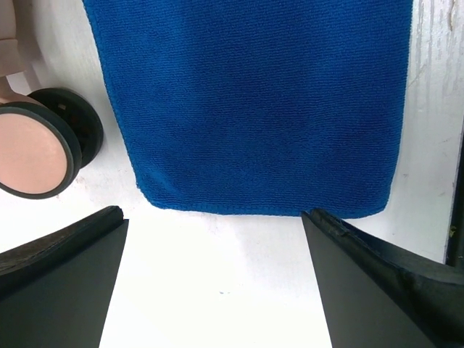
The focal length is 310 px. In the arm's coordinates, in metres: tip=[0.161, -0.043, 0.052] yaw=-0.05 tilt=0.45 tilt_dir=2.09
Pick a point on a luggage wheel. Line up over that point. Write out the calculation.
Luggage wheel: pixel (25, 148)
Going straight down, the gripper lands at: (234, 176)
Offset right in the image ≈ -0.104 m
Offset up in the image ≈ 0.021 m
Image right, in the arm's axes = (cos(yaw), sin(yaw)) = (cos(-0.05), sin(-0.05)) = (0.999, -0.050)
Image up, in the arm's axes = (-sin(yaw), cos(yaw)) = (0.050, 0.999)
Move = offset right × image right + offset up × image up = -0.104 × (0.999, -0.050) + 0.021 × (0.050, 0.999) = (-0.103, 0.026) m
Target = tip + move = (0.161, -0.043) + (-0.103, 0.026) = (0.058, -0.017) m
Length of the move = √((-0.103)² + 0.026²) = 0.106 m
Already lined up (within 0.02 m)? 0.106 ≥ 0.02, so no
